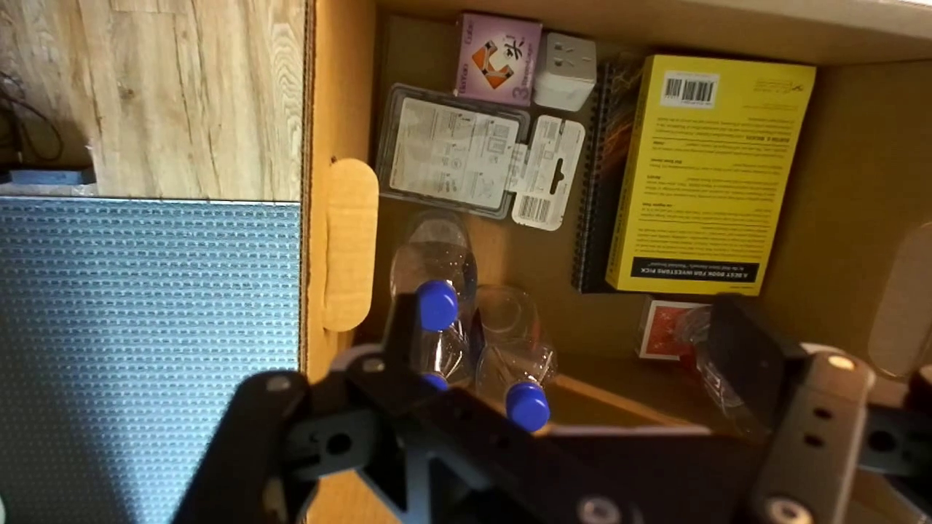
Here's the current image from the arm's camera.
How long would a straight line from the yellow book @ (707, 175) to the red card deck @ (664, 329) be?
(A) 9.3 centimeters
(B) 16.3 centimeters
(B)
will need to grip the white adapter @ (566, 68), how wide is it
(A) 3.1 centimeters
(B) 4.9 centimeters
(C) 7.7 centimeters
(B)
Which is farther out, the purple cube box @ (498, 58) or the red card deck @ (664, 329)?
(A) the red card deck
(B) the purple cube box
(A)
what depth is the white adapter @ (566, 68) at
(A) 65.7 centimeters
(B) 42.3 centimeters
(B)
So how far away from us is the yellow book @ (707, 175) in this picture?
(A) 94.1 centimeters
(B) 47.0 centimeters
(B)
